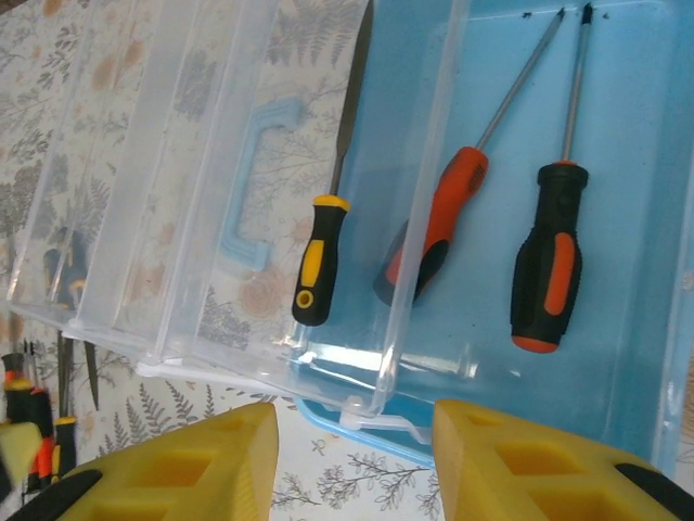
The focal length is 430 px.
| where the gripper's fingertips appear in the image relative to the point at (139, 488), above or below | above |
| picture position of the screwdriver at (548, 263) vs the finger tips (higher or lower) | higher |
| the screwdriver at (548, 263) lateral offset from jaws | 9.7 cm to the right |
